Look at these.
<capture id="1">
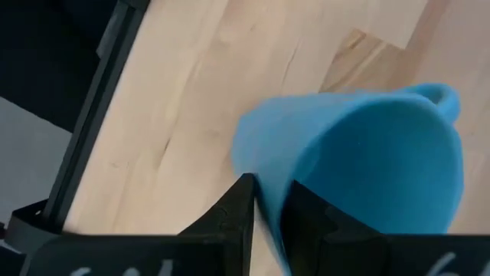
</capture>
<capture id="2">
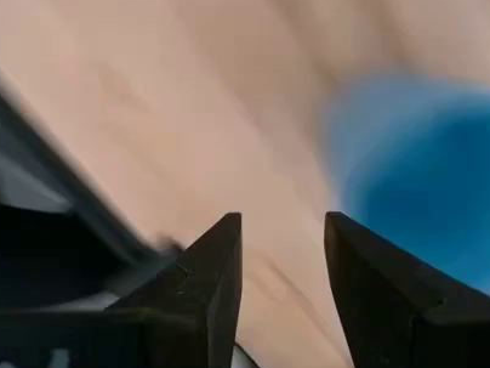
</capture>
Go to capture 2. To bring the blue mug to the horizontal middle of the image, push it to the left.
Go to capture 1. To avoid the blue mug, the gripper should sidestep left.
